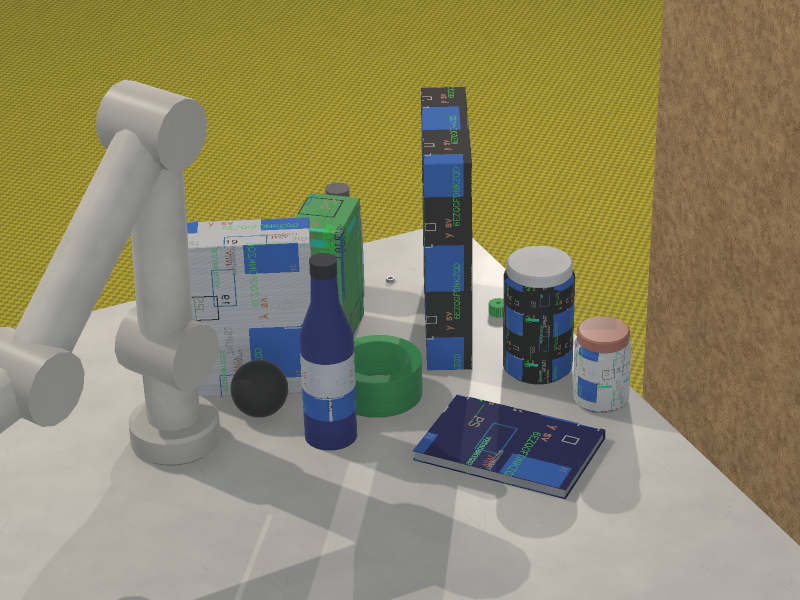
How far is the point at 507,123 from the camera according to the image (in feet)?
15.310

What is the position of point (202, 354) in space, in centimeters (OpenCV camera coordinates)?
(-21.7, 6.0, 215.5)

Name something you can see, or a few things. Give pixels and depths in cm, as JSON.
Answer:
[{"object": "box", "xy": [447, 227], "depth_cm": 224.8}]

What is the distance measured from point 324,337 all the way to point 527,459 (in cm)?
26.3

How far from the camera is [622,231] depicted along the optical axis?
13.791 ft

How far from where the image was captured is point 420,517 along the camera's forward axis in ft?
6.898

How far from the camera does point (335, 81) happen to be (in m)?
4.890

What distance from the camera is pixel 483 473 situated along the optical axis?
2159 millimetres

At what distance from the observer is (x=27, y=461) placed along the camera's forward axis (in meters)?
2.205

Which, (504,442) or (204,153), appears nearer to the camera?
(504,442)

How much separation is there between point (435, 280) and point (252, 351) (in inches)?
8.98

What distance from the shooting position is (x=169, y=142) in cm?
200.1

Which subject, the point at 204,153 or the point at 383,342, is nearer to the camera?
the point at 383,342

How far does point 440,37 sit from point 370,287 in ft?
8.796

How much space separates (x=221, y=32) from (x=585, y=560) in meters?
3.349

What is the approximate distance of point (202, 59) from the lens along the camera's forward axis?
16.475 feet

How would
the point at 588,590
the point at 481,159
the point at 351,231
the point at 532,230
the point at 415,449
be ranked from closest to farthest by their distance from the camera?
the point at 588,590, the point at 415,449, the point at 351,231, the point at 532,230, the point at 481,159

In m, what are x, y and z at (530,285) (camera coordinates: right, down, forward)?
(0.149, -0.017, 2.248)
